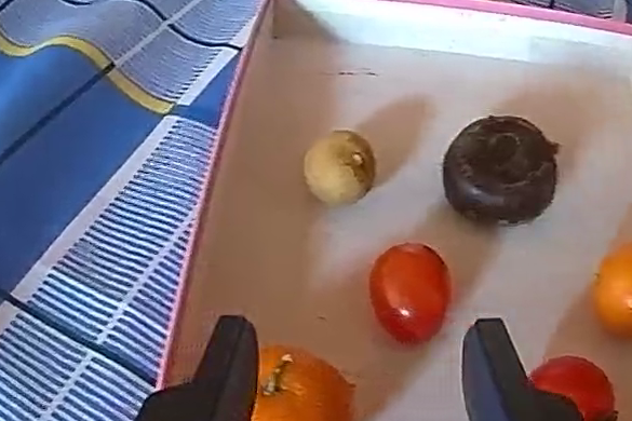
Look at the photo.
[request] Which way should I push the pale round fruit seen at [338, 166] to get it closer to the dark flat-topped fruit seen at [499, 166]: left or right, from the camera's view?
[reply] Right.
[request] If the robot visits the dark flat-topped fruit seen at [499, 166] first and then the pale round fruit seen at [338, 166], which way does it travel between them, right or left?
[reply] Left.
